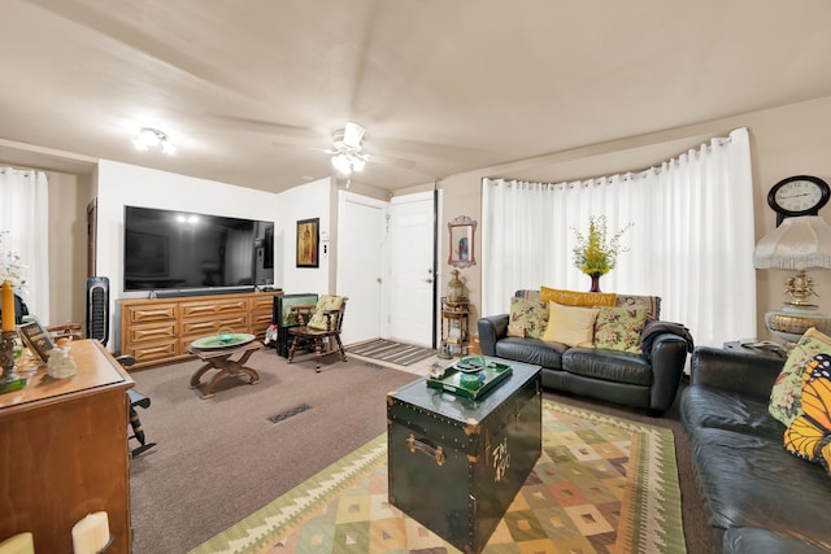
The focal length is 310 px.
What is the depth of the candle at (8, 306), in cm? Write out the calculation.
Opposite edges: (7, 281), (8, 332)
Physical span ≈ 17.4 cm
Apparent span = sqrt((8 - 7)^2 + (332 - 281)^2) = 51 px
Depth = focal length * physical span / apparent span = 310 * 17.4 / 51 = 105.8 cm
